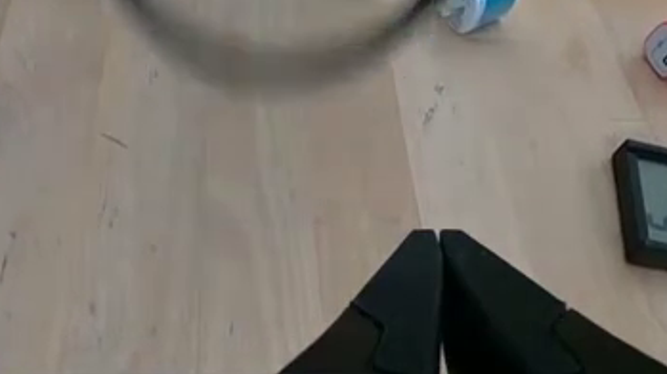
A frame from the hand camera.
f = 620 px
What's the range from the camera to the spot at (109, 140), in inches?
10.7 in
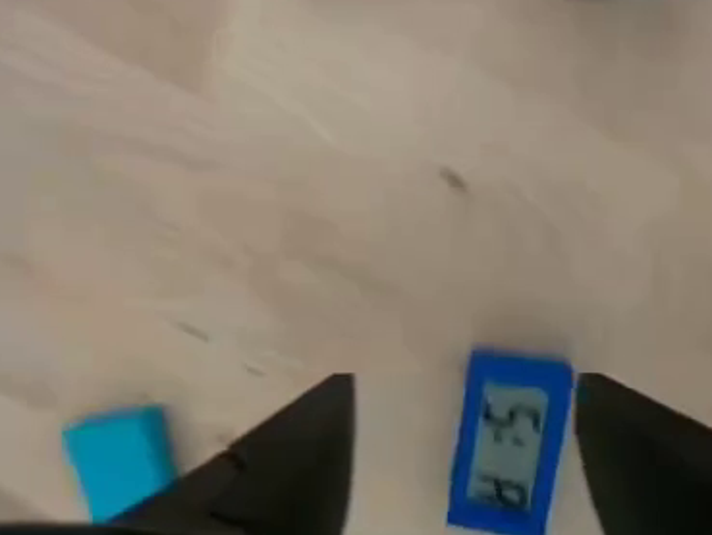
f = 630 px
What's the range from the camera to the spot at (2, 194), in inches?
9.6 in
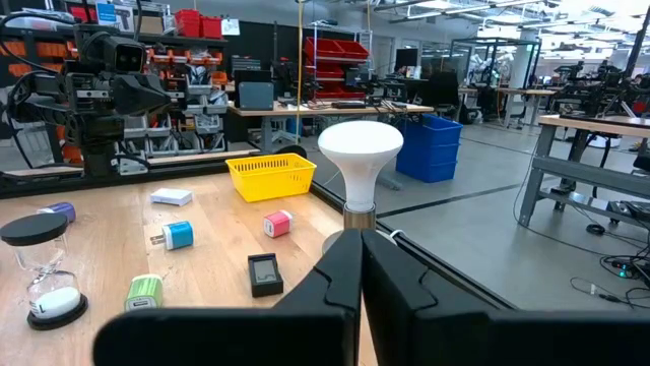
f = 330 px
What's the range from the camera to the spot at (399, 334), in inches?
2.5 in
